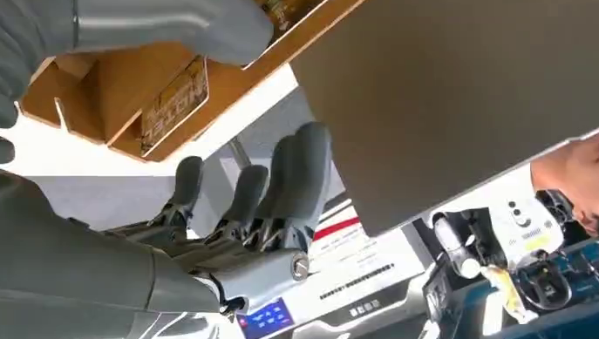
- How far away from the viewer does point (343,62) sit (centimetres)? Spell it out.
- thirty centimetres
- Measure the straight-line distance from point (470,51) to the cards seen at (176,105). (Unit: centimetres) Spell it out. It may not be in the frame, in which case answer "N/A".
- nineteen centimetres
